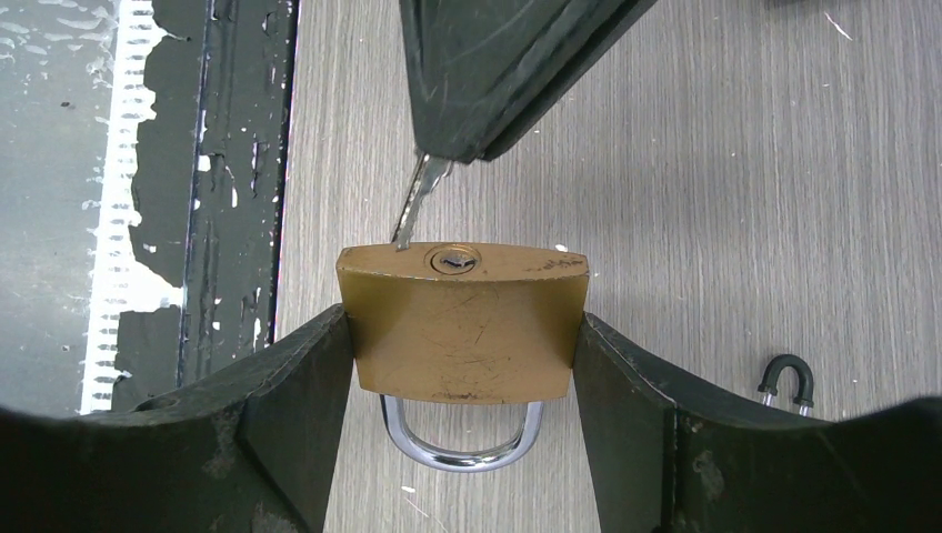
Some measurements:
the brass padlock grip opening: 65 mm
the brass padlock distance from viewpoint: 127 mm
